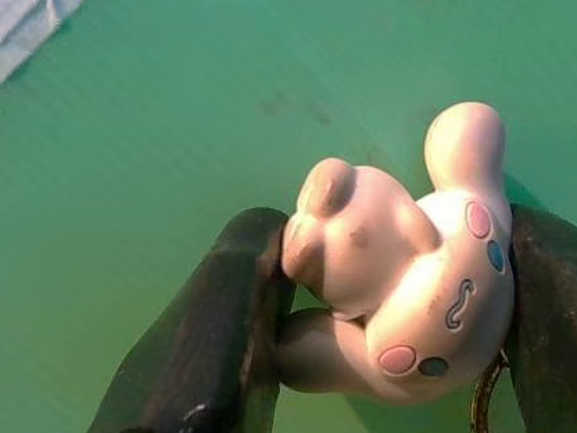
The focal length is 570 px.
1. Tell me how far it is between the point at column 404, row 108 and the point at column 300, row 246. Use cm. Digits only.
4
2. Please compute the straight-line distance between the point at column 3, row 45 and the point at column 149, row 154. Use cm. Digits only.
3
3. Find the depth of the point at column 156, row 151. Use cm. Digits only.
11
4. Please determine how far apart the point at column 156, row 151 and the point at column 451, row 299 are. Use cm. Digits only.
7
5. Could you estimate how far the point at column 3, row 45 is from the camera (cm)? Digits only.
11
